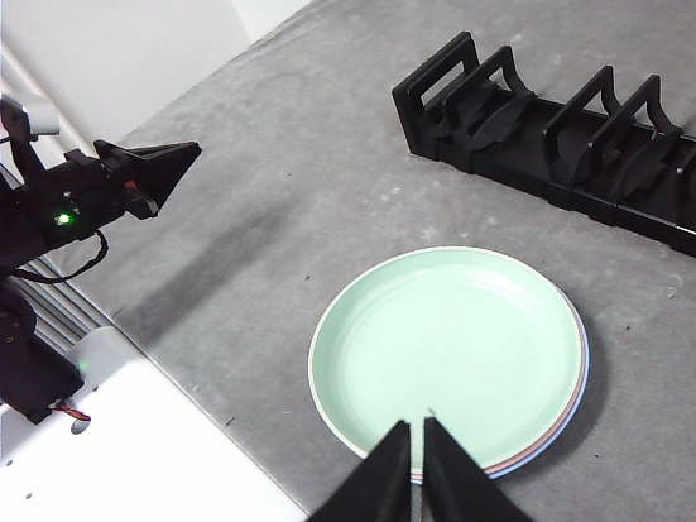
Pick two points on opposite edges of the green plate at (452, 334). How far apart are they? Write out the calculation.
Actual size ≈ 20.7 cm
Edges: (308, 369), (587, 355)
Size in the image = √((587 − 308)² + (369 − 355)²) = 279 px
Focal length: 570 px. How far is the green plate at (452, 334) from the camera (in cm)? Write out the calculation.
Depth = focal length × actual size / size in the image = 570 × 20.7 / 279 = 42.3 cm
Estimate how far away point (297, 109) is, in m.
0.76
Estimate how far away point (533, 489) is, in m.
0.38
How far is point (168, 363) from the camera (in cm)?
53.7
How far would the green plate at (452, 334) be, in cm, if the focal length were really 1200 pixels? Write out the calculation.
Depth = focal length × actual size / size in the image = 1200 × 20.7 / 279 = 89.0 cm
